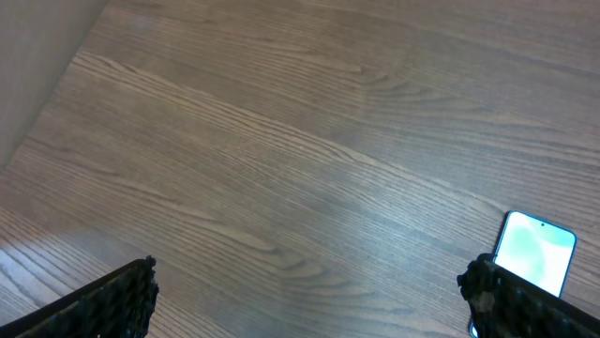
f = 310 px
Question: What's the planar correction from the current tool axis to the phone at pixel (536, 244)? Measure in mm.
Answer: 281 right / 166 down

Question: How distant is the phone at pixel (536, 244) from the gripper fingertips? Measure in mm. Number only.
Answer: 391

